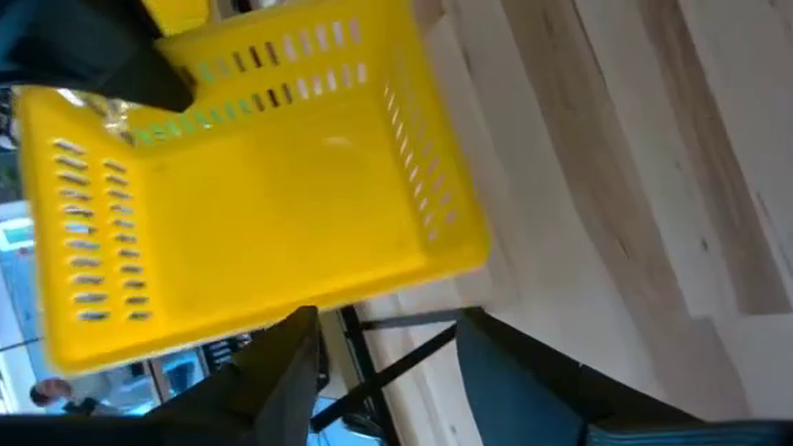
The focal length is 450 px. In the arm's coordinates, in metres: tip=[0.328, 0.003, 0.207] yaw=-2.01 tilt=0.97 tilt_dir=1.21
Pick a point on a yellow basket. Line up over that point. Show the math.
Yellow basket: at (284, 201)
Where the gripper would land: (732, 189)
Offset right in the picture: about -0.134 m
Offset up in the picture: about -0.008 m
Picture right, in the arm's axes = (cos(yaw), sin(yaw)) = (cos(-2.01), sin(-2.01)) = (-0.425, -0.905)
Picture up, in the arm's axes = (-sin(yaw), cos(yaw)) = (0.905, -0.425)
Move = offset right * picture right + offset up * picture up = -0.134 * (-0.425, -0.905) + (-0.008) * (0.905, -0.425) = (0.050, 0.125) m
Goal = tip + move = (0.328, 0.003) + (0.050, 0.125) = (0.378, 0.128) m
Length of the move = sqrt(0.050^2 + 0.125^2) = 0.135 m
Lined up to begin with (within 0.02 m)? 0.135 >= 0.02, so no
